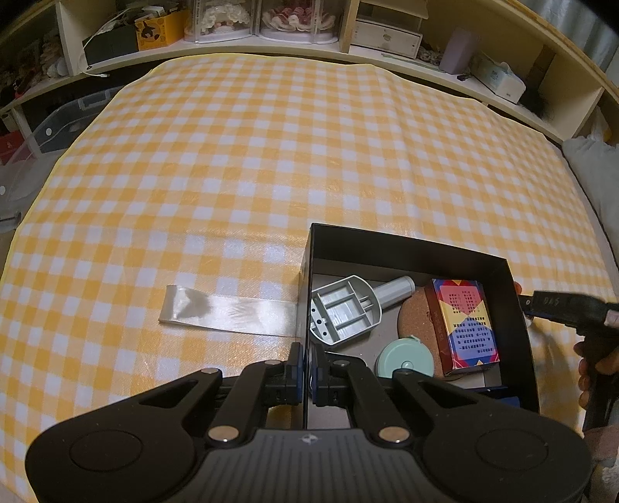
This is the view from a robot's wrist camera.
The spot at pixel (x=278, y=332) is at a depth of 237 mm.
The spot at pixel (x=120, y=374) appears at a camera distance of 195 mm.
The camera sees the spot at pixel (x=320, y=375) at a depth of 103 mm.
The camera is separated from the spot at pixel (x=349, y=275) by 264 mm.
